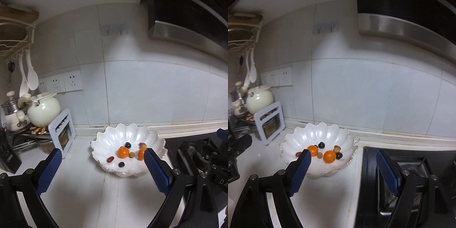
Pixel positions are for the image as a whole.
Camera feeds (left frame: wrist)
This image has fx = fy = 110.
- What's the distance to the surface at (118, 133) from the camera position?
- The surface at (118, 133) sits about 19.4 inches away.
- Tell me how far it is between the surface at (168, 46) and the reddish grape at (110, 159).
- That's roughly 21.2 inches.
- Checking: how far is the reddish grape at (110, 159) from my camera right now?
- It's 14.6 inches away.
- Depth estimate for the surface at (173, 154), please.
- 15.3 inches.
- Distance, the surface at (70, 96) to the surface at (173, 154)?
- 21.0 inches or so.
